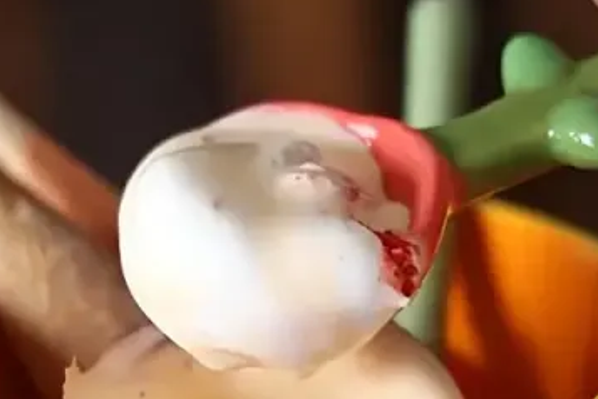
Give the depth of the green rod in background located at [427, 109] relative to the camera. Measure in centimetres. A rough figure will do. 37 centimetres
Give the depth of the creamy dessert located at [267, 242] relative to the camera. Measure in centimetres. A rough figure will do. 31 centimetres
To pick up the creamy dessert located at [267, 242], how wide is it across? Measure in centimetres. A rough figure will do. 4 centimetres
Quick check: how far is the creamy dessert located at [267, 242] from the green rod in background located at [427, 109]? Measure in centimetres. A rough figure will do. 7 centimetres
